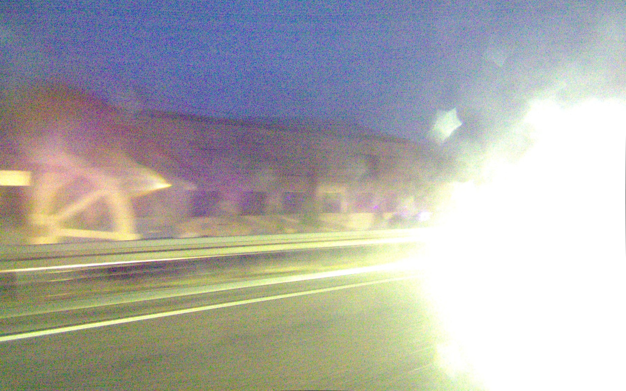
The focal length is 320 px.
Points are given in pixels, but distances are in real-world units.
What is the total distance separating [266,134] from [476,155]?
4082 centimetres

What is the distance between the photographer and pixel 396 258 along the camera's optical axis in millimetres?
7933

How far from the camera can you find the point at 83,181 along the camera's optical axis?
28.5 m

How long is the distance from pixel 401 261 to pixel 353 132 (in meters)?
36.2

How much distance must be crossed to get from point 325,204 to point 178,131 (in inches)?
725

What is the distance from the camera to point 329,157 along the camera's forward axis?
131 feet

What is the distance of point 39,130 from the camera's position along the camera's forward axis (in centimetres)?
2703

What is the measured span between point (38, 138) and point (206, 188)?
46.3 feet

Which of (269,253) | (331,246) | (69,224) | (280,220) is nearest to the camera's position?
(269,253)

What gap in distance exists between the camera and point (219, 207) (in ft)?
112

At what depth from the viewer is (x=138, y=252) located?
4.95 m

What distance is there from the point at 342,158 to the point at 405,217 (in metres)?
11.7

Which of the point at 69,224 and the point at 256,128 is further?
the point at 256,128

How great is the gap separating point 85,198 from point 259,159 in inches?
654

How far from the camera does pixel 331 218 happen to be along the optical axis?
40611mm

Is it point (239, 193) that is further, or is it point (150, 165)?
point (239, 193)

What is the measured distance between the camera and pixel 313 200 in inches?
1545

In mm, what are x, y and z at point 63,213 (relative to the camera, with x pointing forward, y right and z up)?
(27971, -21971, -1328)

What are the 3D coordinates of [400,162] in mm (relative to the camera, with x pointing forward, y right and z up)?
(45554, 12128, 4888)

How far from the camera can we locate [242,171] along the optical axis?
115 ft

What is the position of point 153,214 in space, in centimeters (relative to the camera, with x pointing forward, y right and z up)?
(3124, -1577, -152)

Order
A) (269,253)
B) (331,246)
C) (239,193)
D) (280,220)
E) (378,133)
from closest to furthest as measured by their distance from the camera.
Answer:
1. (269,253)
2. (331,246)
3. (239,193)
4. (280,220)
5. (378,133)

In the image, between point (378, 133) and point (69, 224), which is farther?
point (378, 133)
